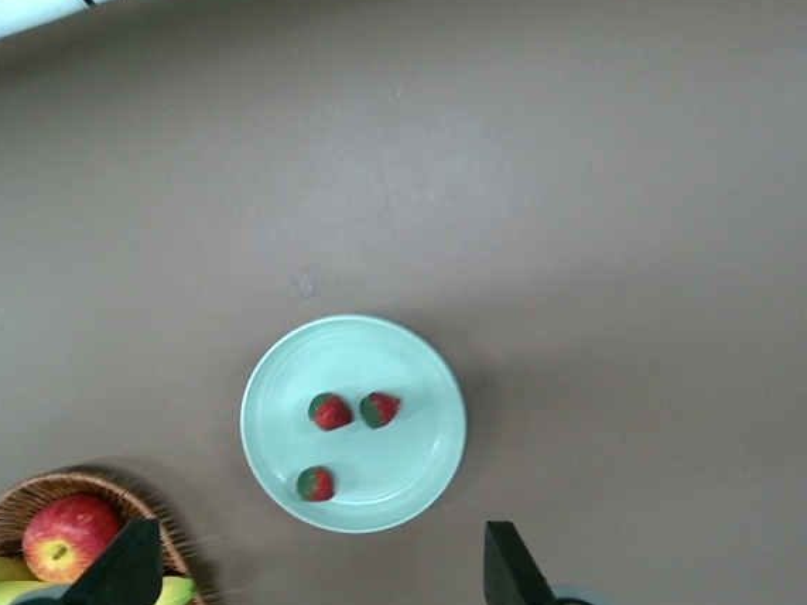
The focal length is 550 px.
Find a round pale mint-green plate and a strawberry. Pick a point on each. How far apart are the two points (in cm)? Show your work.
Round pale mint-green plate: at (390, 471), depth ≈ 49.8 cm
Strawberry: at (328, 410), depth ≈ 47.1 cm
Offset across the image ≈ 8.1 cm
Depth offset = 49.8 - 47.1 = 2.7 cm
Straight-line distance = sqrt(offset across the image^2 + depth offset^2) = sqrt(8.1^2 + 2.7^2) = 8.5 cm
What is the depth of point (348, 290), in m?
0.487
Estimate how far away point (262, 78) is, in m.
0.467
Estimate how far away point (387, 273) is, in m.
0.483
